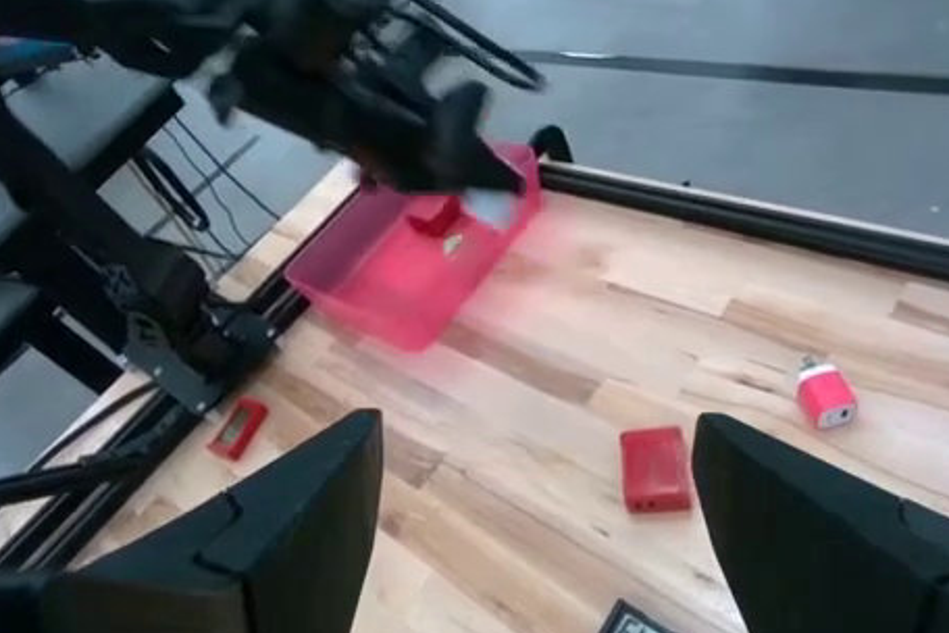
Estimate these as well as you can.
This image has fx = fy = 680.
TCP aim correction toward the red plug block near column 654, row 473 - right 4.6 inches and down 8.5 inches
forward reach from the gripper tips to the red plug block near column 654, row 473 - 12.6 inches
